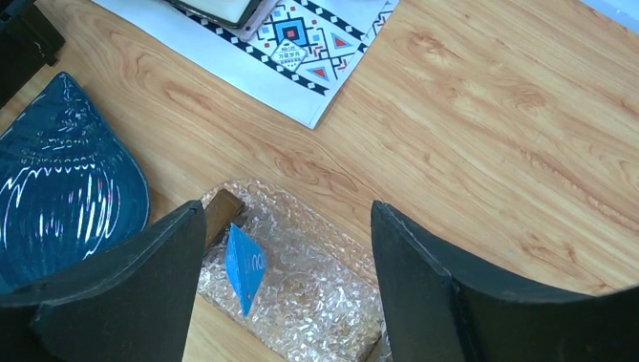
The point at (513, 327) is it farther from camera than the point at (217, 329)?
No
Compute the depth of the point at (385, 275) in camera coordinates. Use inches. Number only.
5.1
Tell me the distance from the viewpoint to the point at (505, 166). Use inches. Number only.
16.4
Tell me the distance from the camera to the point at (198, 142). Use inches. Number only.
14.9
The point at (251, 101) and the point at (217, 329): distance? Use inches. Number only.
8.2
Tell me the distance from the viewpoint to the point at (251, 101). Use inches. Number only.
15.5
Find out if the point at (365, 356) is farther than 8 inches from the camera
Yes
